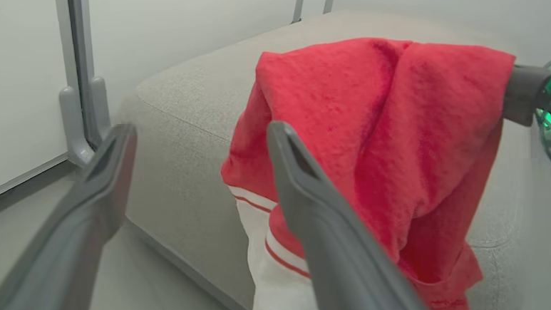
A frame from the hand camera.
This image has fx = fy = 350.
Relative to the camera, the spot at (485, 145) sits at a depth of 0.17 metres.
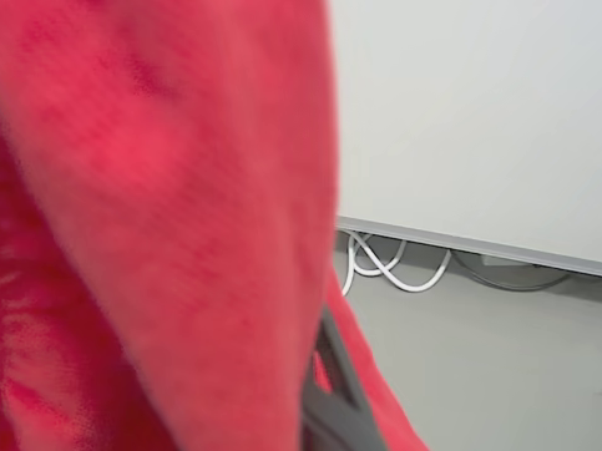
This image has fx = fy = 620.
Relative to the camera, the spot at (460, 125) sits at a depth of 0.66 metres.
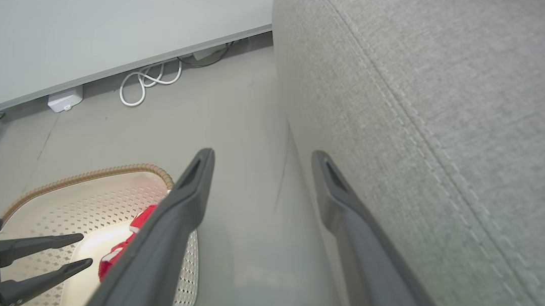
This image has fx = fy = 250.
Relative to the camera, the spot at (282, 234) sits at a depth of 0.43 metres.
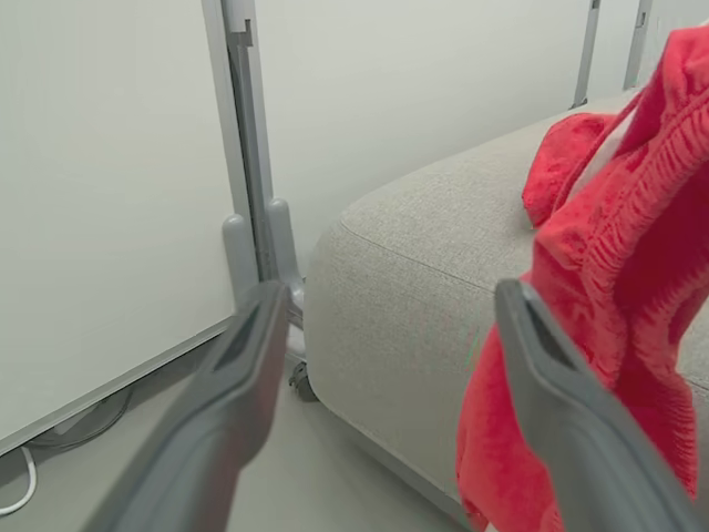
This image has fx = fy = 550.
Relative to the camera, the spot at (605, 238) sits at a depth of 0.15 metres.
